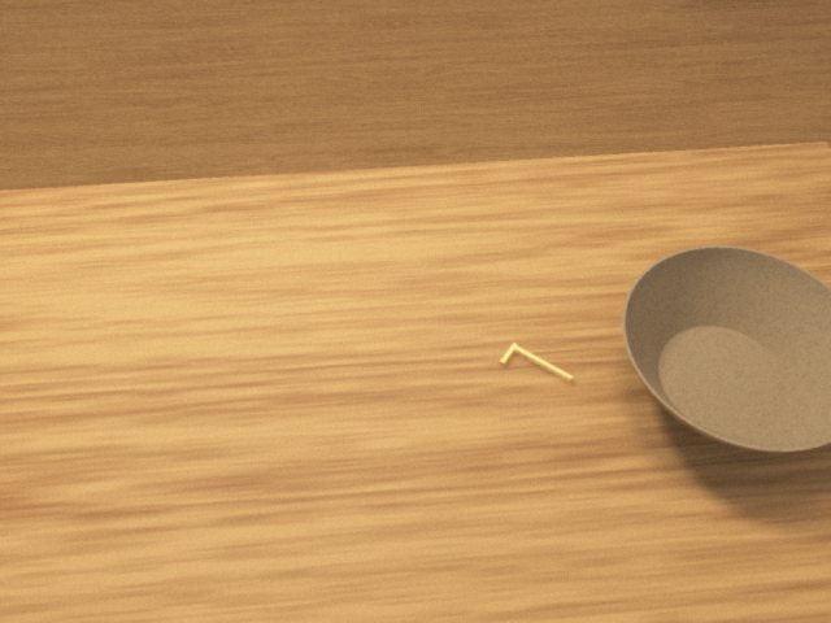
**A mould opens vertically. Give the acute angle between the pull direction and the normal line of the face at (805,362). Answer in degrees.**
50°

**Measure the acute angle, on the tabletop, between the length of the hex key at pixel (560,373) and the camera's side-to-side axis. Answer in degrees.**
34°

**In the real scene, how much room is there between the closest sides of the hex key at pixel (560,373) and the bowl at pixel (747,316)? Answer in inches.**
1.6 inches

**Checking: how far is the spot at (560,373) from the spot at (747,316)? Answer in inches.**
5.1 inches

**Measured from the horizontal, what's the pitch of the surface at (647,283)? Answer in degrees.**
62°

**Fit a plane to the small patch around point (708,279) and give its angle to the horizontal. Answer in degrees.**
54°

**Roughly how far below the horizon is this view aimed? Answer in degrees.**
53°

